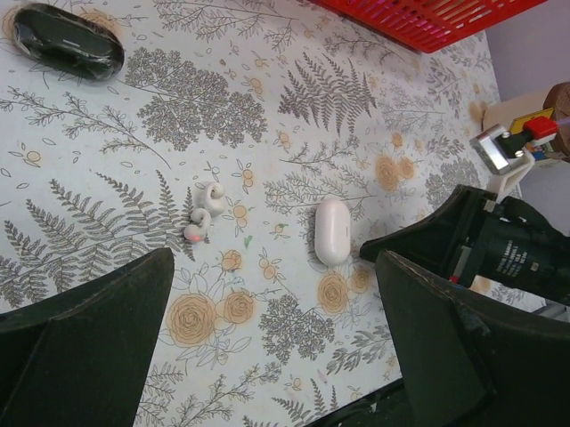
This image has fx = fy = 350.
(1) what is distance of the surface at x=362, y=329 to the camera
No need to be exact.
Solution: 37 centimeters
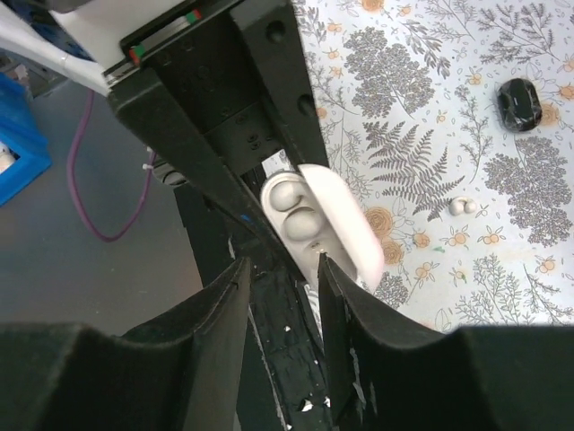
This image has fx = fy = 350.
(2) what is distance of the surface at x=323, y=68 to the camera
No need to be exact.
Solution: 51 centimeters
